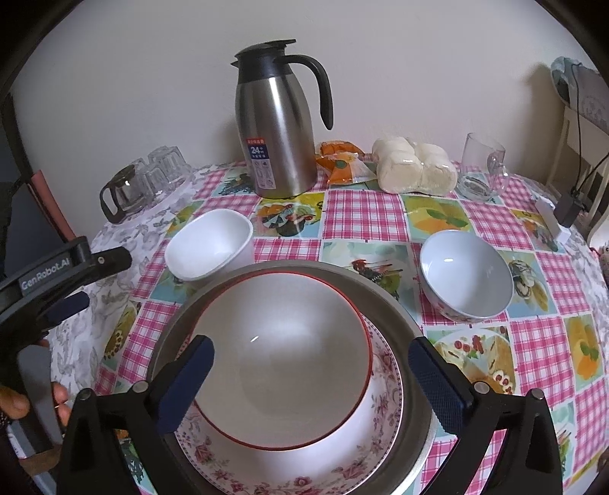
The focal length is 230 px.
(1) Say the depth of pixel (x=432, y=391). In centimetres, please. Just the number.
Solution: 7.4
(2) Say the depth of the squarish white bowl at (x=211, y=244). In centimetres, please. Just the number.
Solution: 31.4
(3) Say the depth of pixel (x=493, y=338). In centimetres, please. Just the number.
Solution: 19.7
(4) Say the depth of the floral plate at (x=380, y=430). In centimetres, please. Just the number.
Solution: 13.4
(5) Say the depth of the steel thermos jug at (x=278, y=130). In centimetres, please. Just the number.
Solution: 31.1
